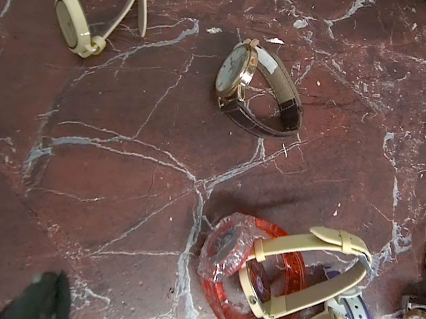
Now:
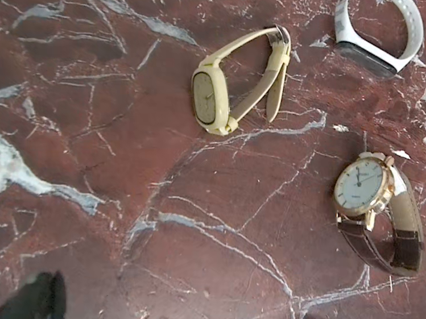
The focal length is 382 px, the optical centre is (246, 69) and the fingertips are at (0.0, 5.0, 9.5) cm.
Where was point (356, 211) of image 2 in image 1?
[229, 90]
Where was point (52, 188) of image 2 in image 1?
out of view
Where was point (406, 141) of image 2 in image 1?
[277, 29]
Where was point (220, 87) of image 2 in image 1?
[75, 10]
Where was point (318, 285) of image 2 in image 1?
[218, 166]
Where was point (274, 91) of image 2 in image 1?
[139, 8]
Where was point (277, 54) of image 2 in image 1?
out of view
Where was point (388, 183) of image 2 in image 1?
[251, 58]
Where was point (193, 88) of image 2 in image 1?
[58, 21]
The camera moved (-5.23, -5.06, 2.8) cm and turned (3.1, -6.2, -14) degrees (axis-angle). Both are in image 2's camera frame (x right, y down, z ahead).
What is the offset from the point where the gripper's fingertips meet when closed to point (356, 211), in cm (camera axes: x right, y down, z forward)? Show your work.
Same point in image 1: (229, 90)
Lens distortion: small, but non-square pixels can throw off triangulation
Estimated depth ≈ 22.0 cm
Right of the camera ≈ 6.4 cm
Down from the camera ≈ 7.6 cm
From the fingertips = (right, down, depth) - fingertips = (6.4, 7.6, 22.0) - (0.0, 5.0, 9.5) = (6.4, 2.6, 12.5) cm
If I closed now, would that point be between the fingertips? no
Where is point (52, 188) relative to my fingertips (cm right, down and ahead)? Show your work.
Same point in image 1: out of view, so can't triangulate
Estimated depth ≈ 20.5 cm
Right of the camera ≈ -10.4 cm
Down from the camera ≈ 6.0 cm
From the fingertips = (right, down, depth) - fingertips = (-10.4, 6.0, 20.5) - (0.0, 5.0, 9.5) = (-10.4, 1.0, 11.0) cm
If I closed now, would that point be between the fingertips? no
